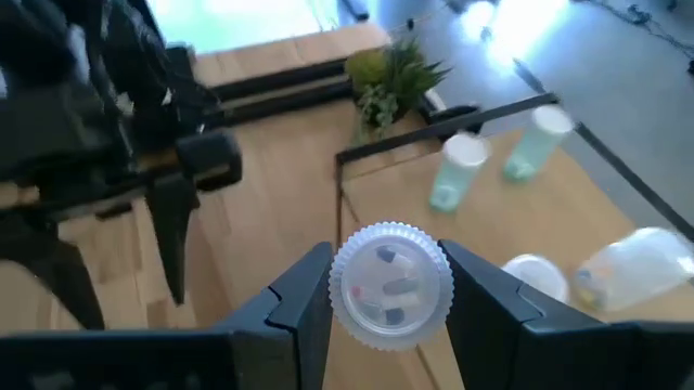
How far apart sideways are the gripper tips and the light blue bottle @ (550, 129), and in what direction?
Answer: Right 12.1 centimeters
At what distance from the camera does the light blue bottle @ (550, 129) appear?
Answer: Around 23.5 centimeters
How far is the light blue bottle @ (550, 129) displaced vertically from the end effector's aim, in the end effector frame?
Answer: Up 1.5 centimeters
